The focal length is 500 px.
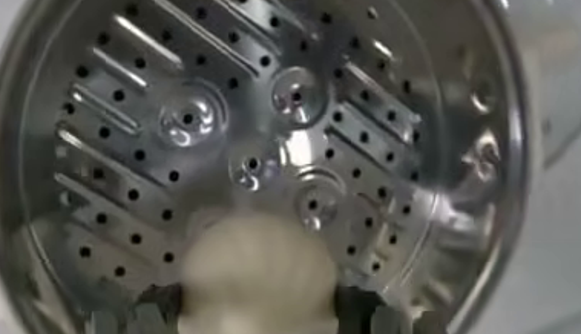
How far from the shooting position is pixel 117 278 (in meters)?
0.27

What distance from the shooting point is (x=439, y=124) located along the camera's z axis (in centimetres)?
31.6

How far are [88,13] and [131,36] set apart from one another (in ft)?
0.08

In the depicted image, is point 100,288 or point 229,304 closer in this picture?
point 229,304

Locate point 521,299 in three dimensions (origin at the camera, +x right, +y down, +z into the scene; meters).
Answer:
(0.261, 0.152, 0.600)

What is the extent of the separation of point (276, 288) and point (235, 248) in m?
0.03

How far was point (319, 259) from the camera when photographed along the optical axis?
231 millimetres

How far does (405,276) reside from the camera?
1.068ft

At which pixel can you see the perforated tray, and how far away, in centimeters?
(244, 94), 28.9 centimeters

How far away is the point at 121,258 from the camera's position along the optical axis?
270mm

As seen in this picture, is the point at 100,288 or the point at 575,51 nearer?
the point at 100,288

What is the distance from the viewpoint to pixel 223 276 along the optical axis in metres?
0.21

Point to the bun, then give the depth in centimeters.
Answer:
[256, 275], 21.5 centimeters

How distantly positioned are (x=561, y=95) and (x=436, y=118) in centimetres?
32.4

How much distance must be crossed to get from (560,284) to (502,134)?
40.1 centimetres

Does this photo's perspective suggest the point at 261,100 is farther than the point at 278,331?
Yes

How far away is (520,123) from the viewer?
29.9cm

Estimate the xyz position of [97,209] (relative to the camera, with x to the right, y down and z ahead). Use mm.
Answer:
(-107, 23, 268)

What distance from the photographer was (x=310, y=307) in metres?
0.22
